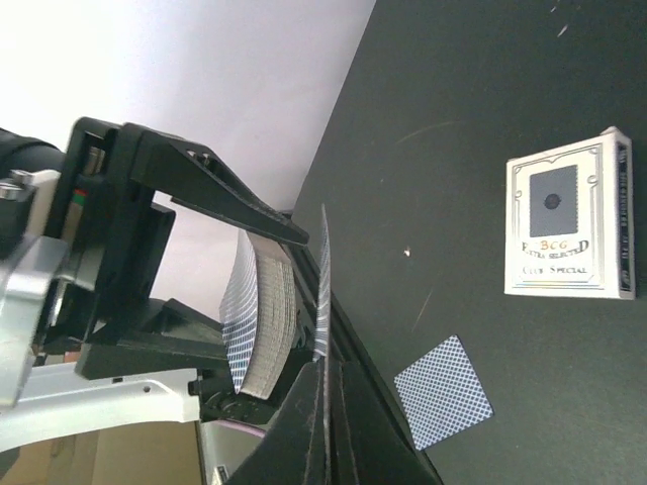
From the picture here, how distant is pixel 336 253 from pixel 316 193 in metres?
0.11

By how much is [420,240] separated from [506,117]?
0.396 feet

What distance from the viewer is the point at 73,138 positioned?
0.15 m

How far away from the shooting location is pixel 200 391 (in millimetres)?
352

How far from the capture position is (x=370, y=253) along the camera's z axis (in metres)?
0.42

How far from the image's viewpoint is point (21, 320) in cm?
11.3

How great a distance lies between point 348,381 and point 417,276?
28.6 centimetres

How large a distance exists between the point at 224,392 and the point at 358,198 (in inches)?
9.68

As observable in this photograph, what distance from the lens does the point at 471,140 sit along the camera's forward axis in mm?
316

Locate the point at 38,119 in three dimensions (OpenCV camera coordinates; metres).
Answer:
(-0.353, -0.156, 0.492)

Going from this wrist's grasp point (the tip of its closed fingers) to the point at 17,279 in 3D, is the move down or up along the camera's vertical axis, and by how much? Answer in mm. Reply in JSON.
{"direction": "up", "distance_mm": 23}

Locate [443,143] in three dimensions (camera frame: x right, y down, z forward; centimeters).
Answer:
(10.8, -8.7, 34.3)

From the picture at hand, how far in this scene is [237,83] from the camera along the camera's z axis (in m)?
0.55

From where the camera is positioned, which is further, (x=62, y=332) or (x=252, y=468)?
(x=62, y=332)

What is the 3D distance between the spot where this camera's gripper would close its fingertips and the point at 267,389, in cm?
7.4

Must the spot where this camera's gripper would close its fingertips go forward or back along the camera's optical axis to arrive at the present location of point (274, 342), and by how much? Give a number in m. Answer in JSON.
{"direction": "forward", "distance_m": 0.060}

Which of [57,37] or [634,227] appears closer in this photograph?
[634,227]

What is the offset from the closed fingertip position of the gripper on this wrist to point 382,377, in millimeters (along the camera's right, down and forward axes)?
(57, 93, 279)

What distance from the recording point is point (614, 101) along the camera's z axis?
0.744 ft

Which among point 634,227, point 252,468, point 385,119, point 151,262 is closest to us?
point 252,468

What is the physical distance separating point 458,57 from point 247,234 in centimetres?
27.4

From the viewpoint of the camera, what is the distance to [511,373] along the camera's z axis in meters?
0.26

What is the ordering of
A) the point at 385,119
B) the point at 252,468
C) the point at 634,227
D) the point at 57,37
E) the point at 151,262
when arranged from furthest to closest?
the point at 57,37 → the point at 385,119 → the point at 634,227 → the point at 151,262 → the point at 252,468

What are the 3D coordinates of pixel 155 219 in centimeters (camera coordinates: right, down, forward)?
(-7.3, -1.1, 17.6)

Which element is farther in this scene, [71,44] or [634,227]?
[71,44]

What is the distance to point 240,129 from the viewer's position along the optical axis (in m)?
0.59

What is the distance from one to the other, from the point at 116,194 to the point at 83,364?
0.08 m
